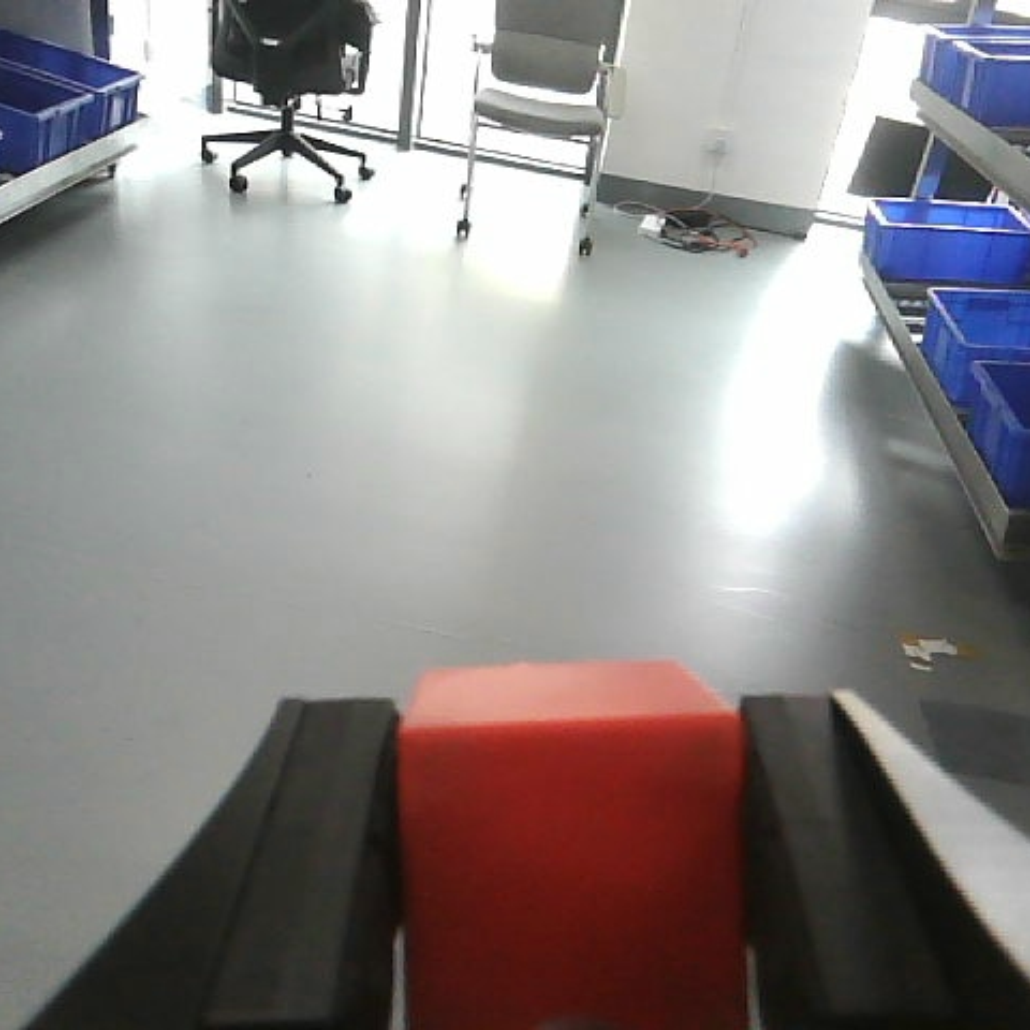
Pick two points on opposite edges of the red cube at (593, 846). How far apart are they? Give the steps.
Physical size ~ 3.1 cm
Endpoints: (404, 849), (739, 845)
Size in pixels = sqrt((739 - 404)**2 + (849 - 845)**2) = 335 px
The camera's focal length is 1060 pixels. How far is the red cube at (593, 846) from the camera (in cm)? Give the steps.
Depth = focal length * physical size / size in pixels = 1060 * 3.1 / 335 = 9.8 cm
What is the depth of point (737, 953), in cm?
10.1
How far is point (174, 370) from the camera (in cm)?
244.5
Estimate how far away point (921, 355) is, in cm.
270.3
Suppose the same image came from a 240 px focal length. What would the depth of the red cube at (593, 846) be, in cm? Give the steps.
Depth = focal length * physical size / size in pixels = 240 * 3.1 / 335 = 2.2 cm
